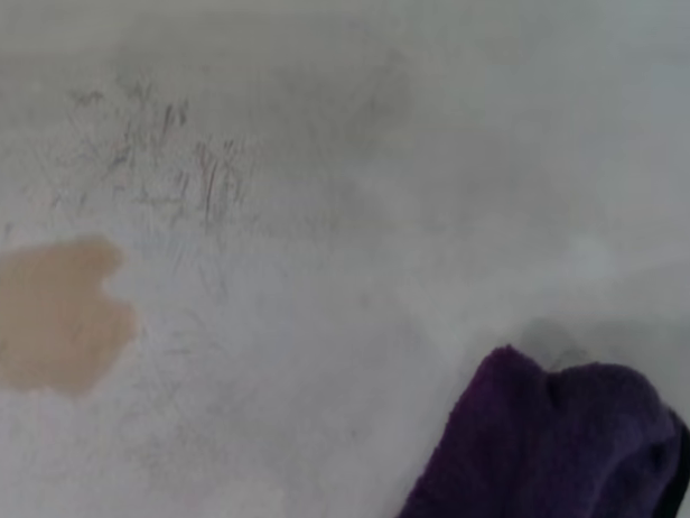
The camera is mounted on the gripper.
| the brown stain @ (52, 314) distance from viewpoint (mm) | 226 |
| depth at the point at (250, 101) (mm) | 256 |
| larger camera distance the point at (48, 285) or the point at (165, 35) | point at (165, 35) |
